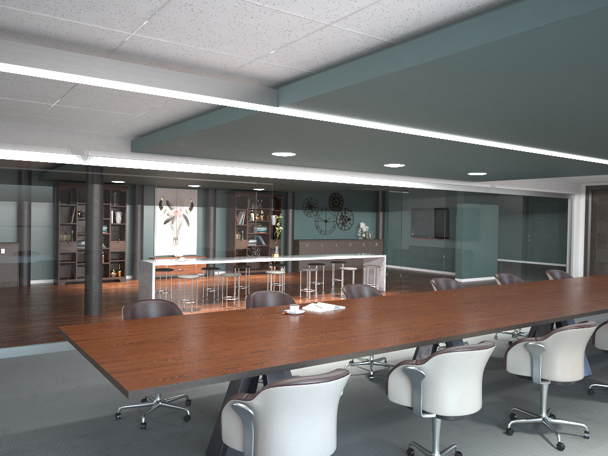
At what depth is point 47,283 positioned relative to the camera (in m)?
5.19

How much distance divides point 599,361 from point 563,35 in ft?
14.4

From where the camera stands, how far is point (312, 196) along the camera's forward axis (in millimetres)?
14231

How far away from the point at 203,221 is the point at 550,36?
4.75m

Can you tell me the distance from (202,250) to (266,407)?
424 cm

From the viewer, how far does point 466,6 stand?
2.02 m

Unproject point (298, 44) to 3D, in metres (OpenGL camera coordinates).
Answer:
(-0.02, 0.87, -2.49)

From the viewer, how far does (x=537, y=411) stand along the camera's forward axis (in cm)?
382

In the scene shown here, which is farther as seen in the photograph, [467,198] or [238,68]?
[467,198]

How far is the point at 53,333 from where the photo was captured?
524 cm

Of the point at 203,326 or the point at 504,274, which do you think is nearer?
the point at 203,326

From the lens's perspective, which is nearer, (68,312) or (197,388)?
(197,388)

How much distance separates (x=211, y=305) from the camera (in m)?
6.21

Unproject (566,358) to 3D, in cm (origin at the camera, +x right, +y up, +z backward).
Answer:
(159, -79, -320)

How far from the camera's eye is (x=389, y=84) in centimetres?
257

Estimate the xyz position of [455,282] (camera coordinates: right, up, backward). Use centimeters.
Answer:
(162, -58, -563)

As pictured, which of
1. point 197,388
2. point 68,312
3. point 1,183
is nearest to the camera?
point 197,388

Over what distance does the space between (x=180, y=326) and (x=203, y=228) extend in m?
3.05

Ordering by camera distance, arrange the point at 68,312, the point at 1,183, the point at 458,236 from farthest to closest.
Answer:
the point at 458,236
the point at 68,312
the point at 1,183

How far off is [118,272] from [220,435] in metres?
3.11

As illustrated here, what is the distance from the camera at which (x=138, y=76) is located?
2.67 meters

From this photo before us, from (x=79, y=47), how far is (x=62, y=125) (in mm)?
2553

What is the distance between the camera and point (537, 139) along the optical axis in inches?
166
